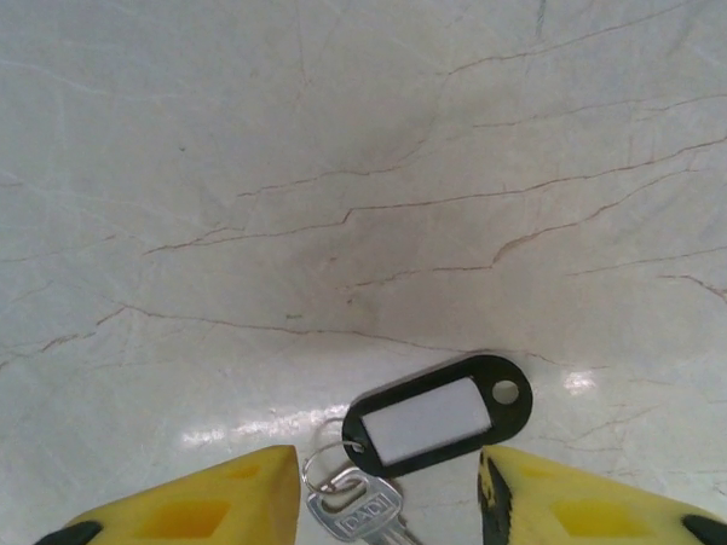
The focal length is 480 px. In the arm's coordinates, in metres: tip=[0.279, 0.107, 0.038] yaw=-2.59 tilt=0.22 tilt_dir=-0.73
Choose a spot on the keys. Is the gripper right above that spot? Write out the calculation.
Keys: at (362, 516)
Going straight down, the gripper lands at: (393, 405)
Error right in the image ≈ -0.010 m
Error up in the image ≈ -0.035 m
Image right, in the arm's axes = (cos(yaw), sin(yaw)) = (cos(-2.59), sin(-2.59)) = (-0.852, -0.524)
Image up, in the arm's axes = (-sin(yaw), cos(yaw)) = (0.524, -0.852)
Move = error right × image right + error up × image up = -0.010 × (-0.852, -0.524) + (-0.035) × (0.524, -0.852) = (-0.010, 0.035) m
Goal = tip + move = (0.279, 0.107) + (-0.010, 0.035) = (0.269, 0.142) m
Length of the move = √((-0.010)² + 0.035²) = 0.036 m
Lined up (within 0.02 m)? 0.036 ≥ 0.02, so no
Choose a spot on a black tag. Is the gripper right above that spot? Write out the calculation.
Black tag: at (439, 417)
Going straight down, the gripper lands at: (393, 405)
Error right in the image ≈ 0.011 m
Error up in the image ≈ -0.003 m
Image right, in the arm's axes = (cos(yaw), sin(yaw)) = (cos(-2.59), sin(-2.59)) = (-0.852, -0.524)
Image up, in the arm's axes = (-sin(yaw), cos(yaw)) = (0.524, -0.852)
Move = error right × image right + error up × image up = 0.011 × (-0.852, -0.524) + (-0.003) × (0.524, -0.852) = (-0.011, -0.003) m
Goal = tip + move = (0.279, 0.107) + (-0.011, -0.003) = (0.268, 0.104) m
Length of the move = √((-0.011)² + (-0.003)²) = 0.011 m
Lined up (within 0.02 m)? 0.011 < 0.02, so yes
